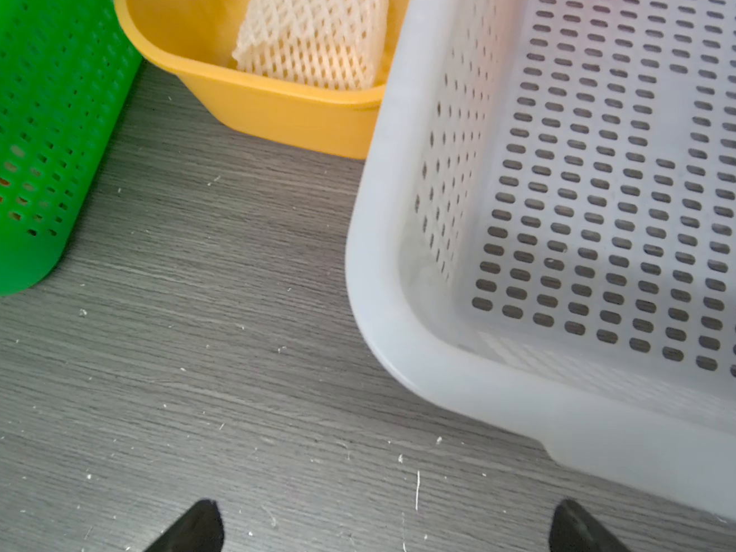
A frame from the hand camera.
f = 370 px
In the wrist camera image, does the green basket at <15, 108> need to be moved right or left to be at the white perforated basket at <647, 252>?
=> Right.
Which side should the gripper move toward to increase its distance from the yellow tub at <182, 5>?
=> Right.
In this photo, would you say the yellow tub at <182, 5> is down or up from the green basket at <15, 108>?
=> Up.
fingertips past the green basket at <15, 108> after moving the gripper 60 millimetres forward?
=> No.
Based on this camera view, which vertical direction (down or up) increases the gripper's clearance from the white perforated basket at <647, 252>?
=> Down.
